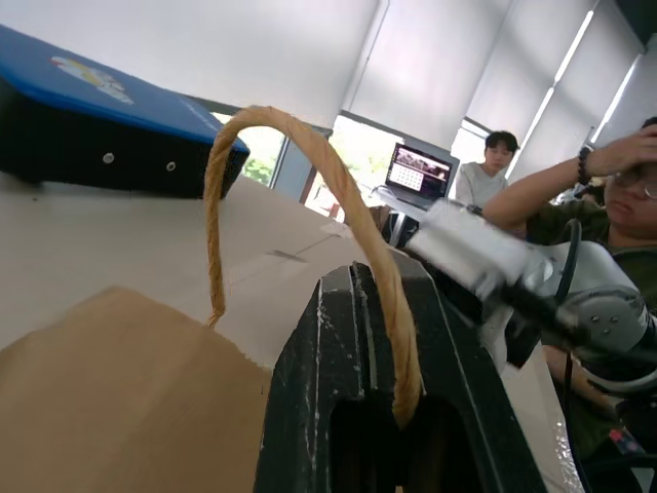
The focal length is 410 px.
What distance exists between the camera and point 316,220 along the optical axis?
81.9 centimetres

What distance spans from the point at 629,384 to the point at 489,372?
338mm

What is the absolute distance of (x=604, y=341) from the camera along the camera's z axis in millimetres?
276

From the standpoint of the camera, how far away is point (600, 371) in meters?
0.308

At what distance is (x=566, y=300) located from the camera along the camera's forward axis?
265 mm

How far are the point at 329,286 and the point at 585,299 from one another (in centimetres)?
25.7

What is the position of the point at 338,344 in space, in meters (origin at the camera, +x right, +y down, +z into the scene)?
(0.002, 0.014, 0.061)

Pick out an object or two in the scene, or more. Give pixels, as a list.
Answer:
- handle (352, 203)

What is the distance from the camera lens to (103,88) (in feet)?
1.648

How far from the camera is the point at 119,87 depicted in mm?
540

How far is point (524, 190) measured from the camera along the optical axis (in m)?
0.917

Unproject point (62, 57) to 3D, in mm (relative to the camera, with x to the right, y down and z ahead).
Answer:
(-346, -251, 524)

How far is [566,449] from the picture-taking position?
0.412 m

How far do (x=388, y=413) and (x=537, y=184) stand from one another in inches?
38.63
